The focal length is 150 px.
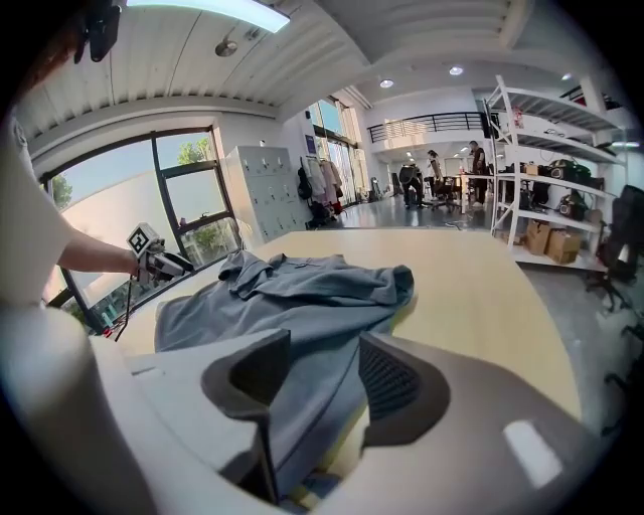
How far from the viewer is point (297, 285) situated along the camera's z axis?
0.763ft

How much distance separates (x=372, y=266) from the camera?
361 mm

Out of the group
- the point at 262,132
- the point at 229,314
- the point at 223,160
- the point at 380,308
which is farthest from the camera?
the point at 262,132

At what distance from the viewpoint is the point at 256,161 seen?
69.50 inches

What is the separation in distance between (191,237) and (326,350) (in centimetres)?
257.4

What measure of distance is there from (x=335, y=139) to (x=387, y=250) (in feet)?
18.59

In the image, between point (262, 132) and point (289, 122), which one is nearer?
point (262, 132)

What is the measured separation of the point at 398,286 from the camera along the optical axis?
0.775ft

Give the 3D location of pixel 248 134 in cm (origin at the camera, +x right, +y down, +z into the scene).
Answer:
(-124.6, -205.1, 194.7)

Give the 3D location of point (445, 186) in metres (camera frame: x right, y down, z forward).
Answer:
(2.384, -1.398, 2.333)

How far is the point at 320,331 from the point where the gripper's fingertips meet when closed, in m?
0.07

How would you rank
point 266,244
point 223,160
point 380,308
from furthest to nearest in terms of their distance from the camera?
point 223,160, point 266,244, point 380,308

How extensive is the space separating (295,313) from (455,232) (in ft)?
1.97

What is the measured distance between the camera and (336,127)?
443.3 cm

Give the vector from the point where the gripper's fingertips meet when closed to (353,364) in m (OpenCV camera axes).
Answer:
(0.041, 0.066, 0.041)

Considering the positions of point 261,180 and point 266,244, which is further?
point 261,180

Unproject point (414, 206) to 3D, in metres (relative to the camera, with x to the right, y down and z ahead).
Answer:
(2.252, -1.274, 3.338)

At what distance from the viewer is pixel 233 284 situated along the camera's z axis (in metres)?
0.32

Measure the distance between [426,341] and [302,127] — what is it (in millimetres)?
4217

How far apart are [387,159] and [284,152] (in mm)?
5162

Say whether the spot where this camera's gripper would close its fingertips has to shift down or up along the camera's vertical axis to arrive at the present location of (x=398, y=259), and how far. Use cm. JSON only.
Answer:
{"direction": "up", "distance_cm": 5.0}

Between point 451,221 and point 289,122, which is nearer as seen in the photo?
point 451,221

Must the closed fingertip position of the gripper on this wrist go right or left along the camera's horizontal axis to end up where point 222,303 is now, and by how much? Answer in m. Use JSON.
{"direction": "left", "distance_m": 0.205}

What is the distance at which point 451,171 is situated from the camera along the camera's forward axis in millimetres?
4520

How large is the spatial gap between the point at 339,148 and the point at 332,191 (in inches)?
105.53

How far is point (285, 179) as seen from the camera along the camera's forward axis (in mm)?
2201

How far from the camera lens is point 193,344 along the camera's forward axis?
0.19 metres
